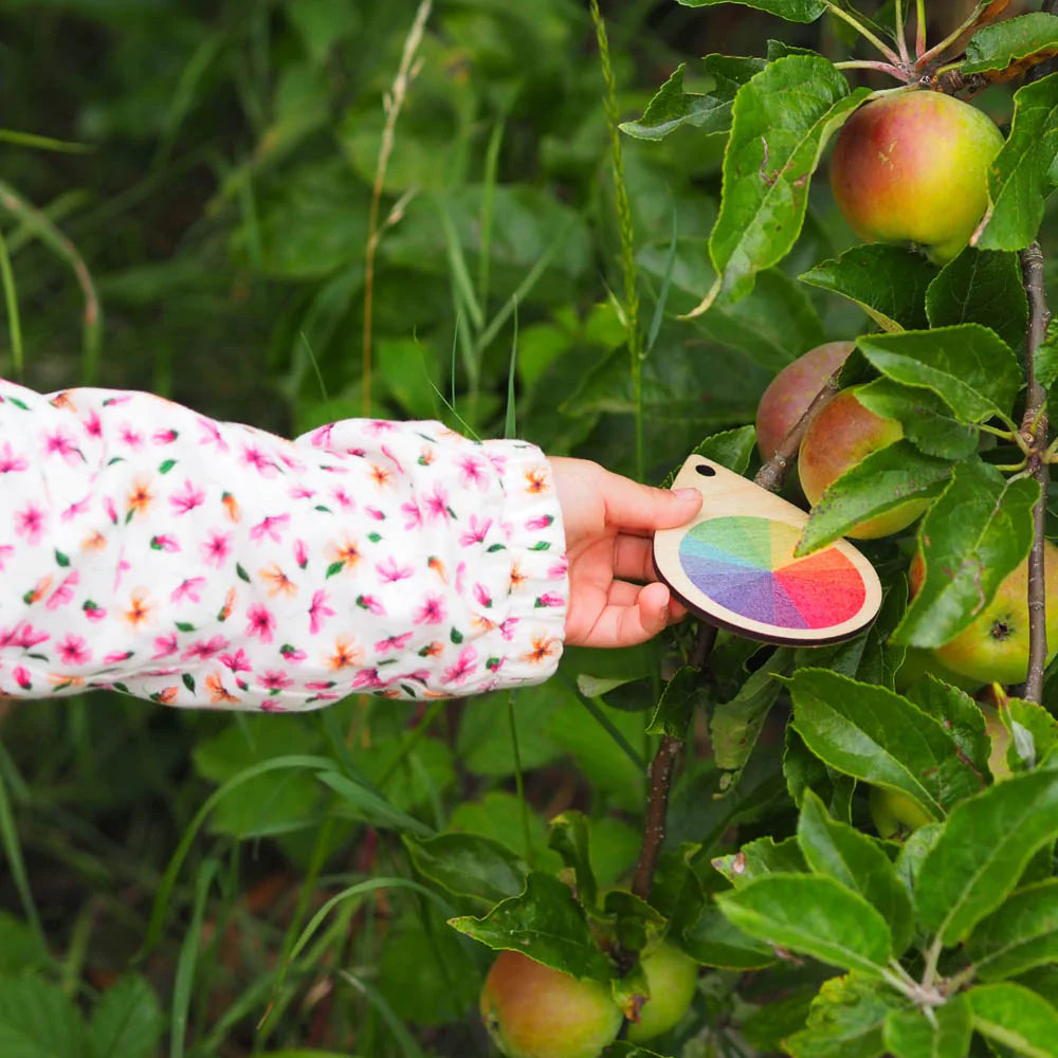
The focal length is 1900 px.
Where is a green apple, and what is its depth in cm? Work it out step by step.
Position in the image: (915, 170)
Endpoints: (835, 196), (1002, 143)
Size in pixels = sqrt((1002 - 835)^2 + (196 - 143)^2) = 175 px
Actual size: about 6.2 cm
Depth = focal length * actual size / size in pixels = 1900 * 6.2 / 175 = 67.3 cm
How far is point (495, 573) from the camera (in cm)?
75.6
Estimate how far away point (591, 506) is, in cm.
76.7
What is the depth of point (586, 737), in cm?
91.4
